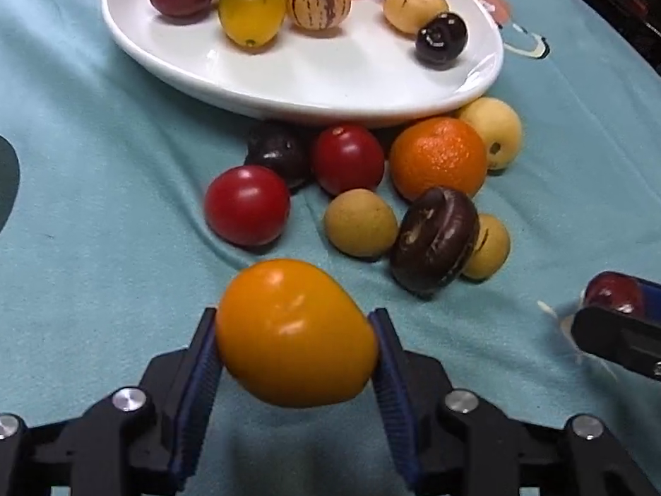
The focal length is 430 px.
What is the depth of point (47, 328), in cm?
13.7
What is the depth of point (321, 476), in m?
0.120
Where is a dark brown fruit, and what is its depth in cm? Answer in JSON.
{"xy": [436, 238], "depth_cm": 14.5}
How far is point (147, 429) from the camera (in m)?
0.072
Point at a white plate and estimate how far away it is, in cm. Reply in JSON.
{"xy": [330, 81], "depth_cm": 23.2}
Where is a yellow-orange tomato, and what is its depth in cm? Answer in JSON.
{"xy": [294, 332], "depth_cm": 9.3}
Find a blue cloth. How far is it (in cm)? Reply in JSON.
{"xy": [12, 99], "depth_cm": 20.2}
